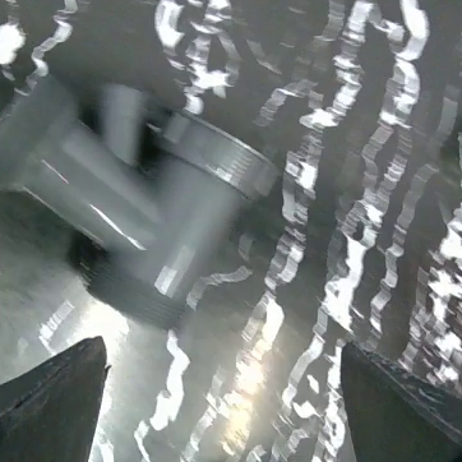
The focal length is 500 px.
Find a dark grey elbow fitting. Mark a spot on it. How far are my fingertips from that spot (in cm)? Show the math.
Where the fingertips would meet: at (221, 350), depth ≈ 14.9 cm
Dark grey elbow fitting: at (158, 223), depth ≈ 24.6 cm
Ahead = object depth - fingertip depth = 24.6 - 14.9 = 9.7 cm
Right of the fingertips ≈ -3.2 cm
Down from the fingertips ≈ -5.0 cm
Straight-line distance = sqrt(ahead^2 + right^2 + down^2) = sqrt(9.7^2 + (-3.2)^2 + (-5.0)^2) = 11.4 cm
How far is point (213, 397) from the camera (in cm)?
33.6
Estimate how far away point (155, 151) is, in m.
0.255
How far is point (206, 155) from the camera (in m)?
0.244
